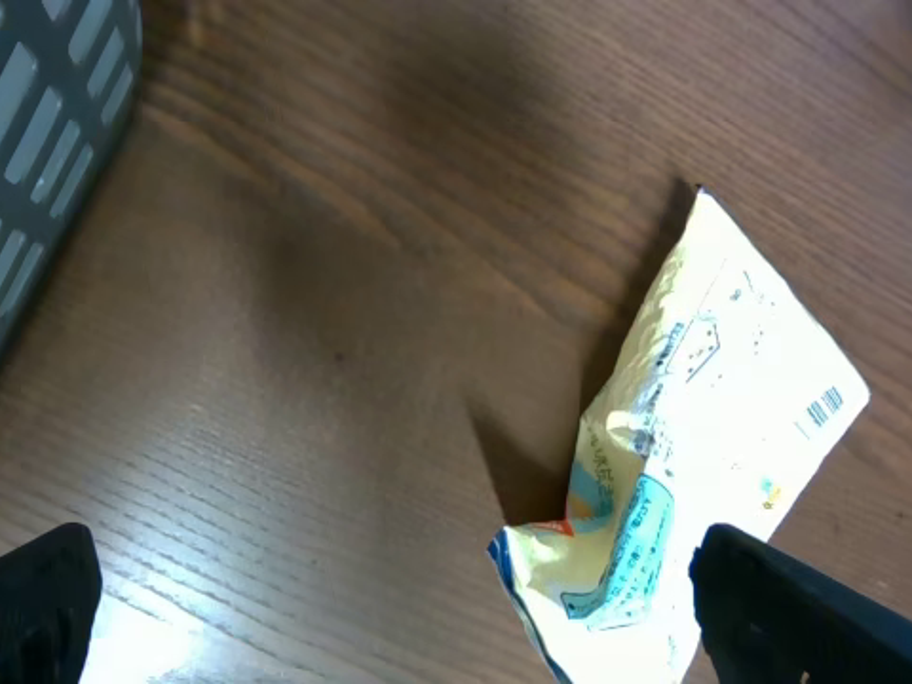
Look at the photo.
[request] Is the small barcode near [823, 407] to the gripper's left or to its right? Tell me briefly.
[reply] Right for the small barcode near [823, 407].
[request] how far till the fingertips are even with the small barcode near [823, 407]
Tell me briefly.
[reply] Looks like 155 mm.
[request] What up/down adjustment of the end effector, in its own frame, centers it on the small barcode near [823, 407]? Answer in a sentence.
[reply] It's 70 mm down.
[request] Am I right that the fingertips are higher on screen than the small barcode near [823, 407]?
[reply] No.
